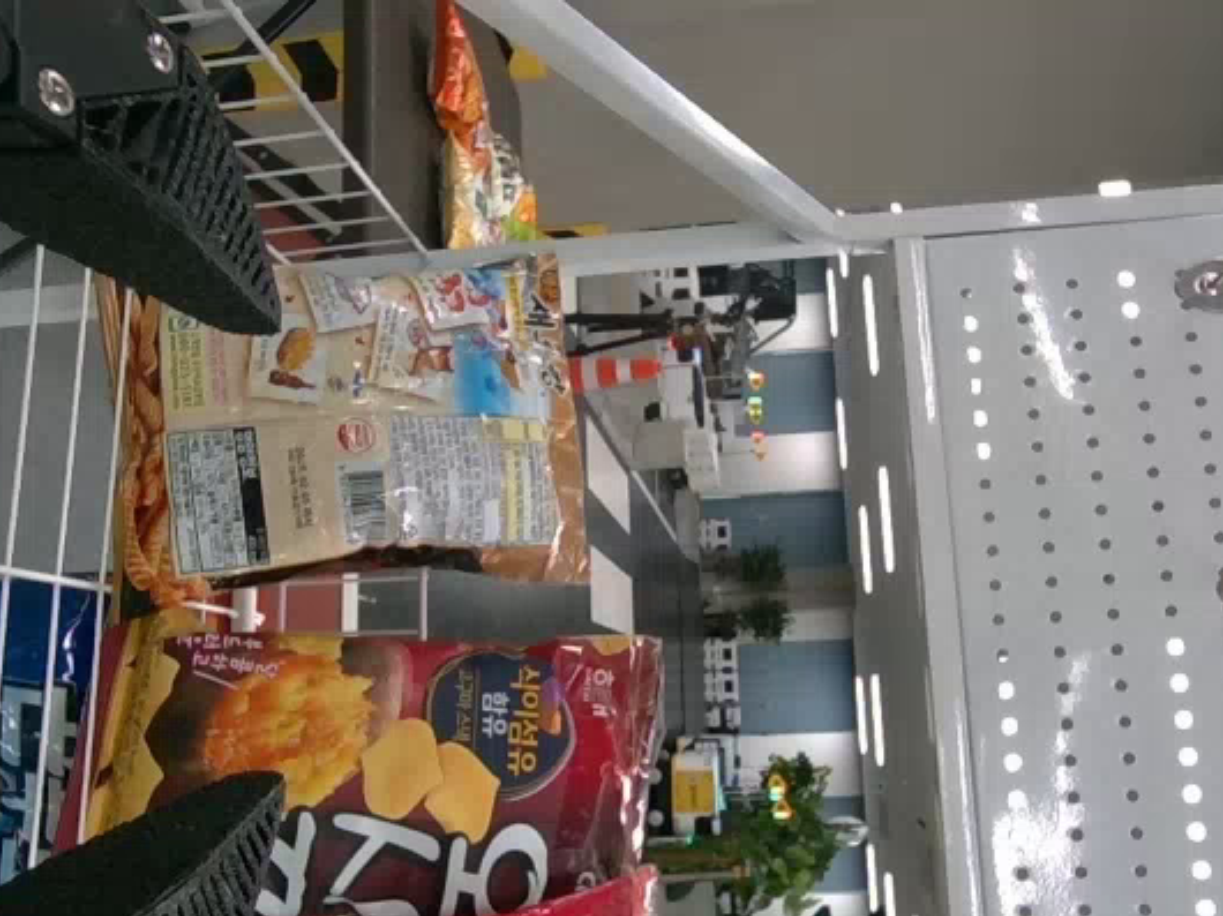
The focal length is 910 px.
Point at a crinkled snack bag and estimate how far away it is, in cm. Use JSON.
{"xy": [469, 778], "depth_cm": 39.2}
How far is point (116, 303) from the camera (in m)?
0.406
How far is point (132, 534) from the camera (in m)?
0.380
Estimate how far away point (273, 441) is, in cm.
38.8
